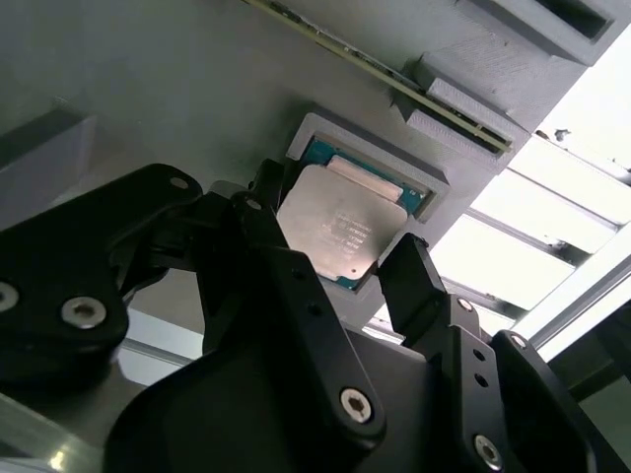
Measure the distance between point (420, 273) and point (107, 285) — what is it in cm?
9.4

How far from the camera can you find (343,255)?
0.151 metres

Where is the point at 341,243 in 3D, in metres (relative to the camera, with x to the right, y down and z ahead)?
(0.010, 0.004, 0.148)

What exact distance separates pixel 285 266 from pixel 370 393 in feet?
0.107

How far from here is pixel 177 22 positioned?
0.123 metres

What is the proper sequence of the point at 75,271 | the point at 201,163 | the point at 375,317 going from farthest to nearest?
the point at 375,317 > the point at 201,163 > the point at 75,271

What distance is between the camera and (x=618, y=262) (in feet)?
0.575

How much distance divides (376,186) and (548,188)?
7.7 cm

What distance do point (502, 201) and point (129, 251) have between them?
14.2cm

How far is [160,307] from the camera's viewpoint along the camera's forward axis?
19.5cm

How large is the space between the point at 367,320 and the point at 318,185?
0.089m

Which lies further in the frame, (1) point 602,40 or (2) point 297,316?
(1) point 602,40

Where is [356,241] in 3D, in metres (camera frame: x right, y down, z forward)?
(0.016, 0.003, 0.147)

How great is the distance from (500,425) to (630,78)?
130 millimetres

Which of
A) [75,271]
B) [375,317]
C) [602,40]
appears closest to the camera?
[75,271]

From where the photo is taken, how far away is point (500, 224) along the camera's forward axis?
168 millimetres

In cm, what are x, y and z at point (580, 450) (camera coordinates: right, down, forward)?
(5.5, 4.5, 8.0)

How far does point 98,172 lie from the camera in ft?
0.505

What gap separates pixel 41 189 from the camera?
131 millimetres

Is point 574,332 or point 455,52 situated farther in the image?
point 574,332

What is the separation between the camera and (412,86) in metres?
0.115

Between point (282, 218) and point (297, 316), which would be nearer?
point (297, 316)

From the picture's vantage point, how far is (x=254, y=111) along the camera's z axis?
0.138m
